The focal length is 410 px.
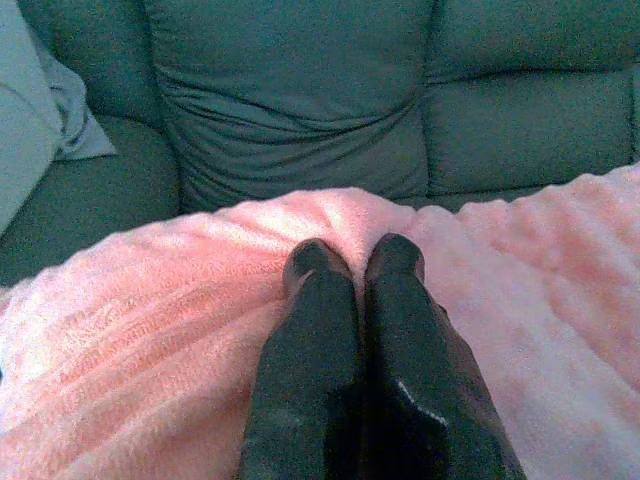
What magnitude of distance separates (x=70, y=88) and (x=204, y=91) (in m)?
0.196

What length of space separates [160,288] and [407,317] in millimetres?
70

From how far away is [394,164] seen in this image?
0.797m

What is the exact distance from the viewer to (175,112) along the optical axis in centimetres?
70.3

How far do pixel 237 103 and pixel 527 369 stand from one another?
2.181 feet

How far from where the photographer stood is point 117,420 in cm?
7.0

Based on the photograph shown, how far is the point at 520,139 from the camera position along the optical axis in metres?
0.855

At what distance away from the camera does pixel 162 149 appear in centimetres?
69.7

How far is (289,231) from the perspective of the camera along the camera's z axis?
0.383ft

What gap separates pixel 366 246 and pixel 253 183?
2.099 feet

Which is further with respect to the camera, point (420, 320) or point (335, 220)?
point (335, 220)

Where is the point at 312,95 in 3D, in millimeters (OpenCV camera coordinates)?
(-22, -247, 694)

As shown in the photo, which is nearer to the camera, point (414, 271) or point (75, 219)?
point (414, 271)

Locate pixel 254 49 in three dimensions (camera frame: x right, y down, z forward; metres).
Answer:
(-0.113, -0.304, 0.645)

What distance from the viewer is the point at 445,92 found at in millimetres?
834

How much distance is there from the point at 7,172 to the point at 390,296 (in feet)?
1.673

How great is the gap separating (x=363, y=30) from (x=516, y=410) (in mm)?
711

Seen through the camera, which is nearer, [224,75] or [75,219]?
[75,219]

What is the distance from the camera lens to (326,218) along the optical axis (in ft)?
0.367

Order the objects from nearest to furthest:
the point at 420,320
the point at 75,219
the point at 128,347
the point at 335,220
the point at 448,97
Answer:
the point at 420,320 < the point at 128,347 < the point at 335,220 < the point at 75,219 < the point at 448,97

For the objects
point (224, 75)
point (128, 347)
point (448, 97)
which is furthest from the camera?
point (448, 97)

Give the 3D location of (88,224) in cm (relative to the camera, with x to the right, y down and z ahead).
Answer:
(-28.0, -1.9, 47.7)

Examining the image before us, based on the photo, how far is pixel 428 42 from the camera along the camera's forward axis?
78.3 cm
